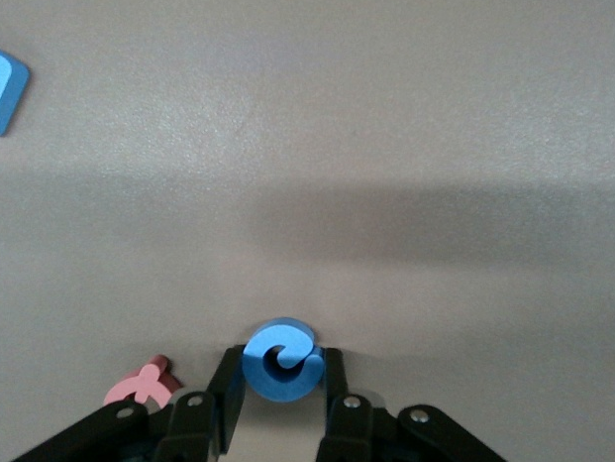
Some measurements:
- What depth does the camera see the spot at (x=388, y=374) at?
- 6.1 inches
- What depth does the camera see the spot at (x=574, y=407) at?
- 6.0 inches
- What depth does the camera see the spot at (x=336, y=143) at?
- 5.7 inches
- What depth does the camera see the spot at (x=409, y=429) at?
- 4.1 inches
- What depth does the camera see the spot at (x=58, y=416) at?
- 6.6 inches
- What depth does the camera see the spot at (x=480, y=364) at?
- 6.0 inches
